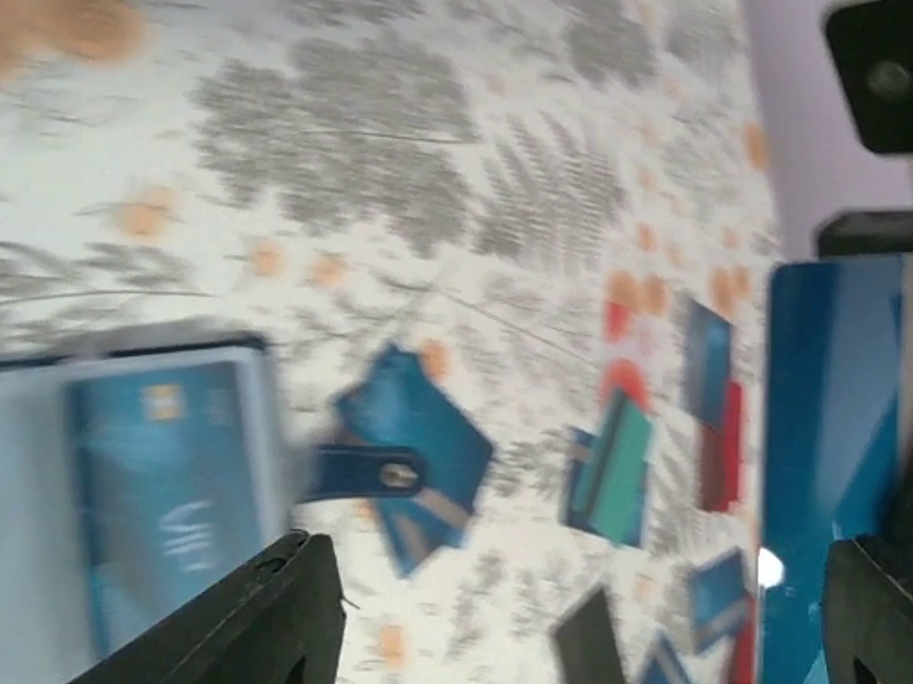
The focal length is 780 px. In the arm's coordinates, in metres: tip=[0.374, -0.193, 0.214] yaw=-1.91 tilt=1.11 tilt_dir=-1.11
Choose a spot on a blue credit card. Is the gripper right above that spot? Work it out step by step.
Blue credit card: pixel (166, 486)
Going straight down, the gripper lands at: (2, 542)
Gap right in the image ≈ 0.041 m
Gap up in the image ≈ 0.015 m
Image right, in the arm's axes = (cos(yaw), sin(yaw)) = (cos(-1.91), sin(-1.91)) = (-0.333, -0.943)
Image up, in the arm's axes = (-sin(yaw), cos(yaw)) = (0.943, -0.333)
Move = gap right × image right + gap up × image up = 0.041 × (-0.333, -0.943) + 0.015 × (0.943, -0.333) = (0.000, -0.044) m
Goal = tip + move = (0.374, -0.193) + (0.000, -0.044) = (0.374, -0.237) m
Distance to move = √(0.000² + (-0.044)²) = 0.044 m
Lined up (within 0.02 m)? 0.044 ≥ 0.02, so no
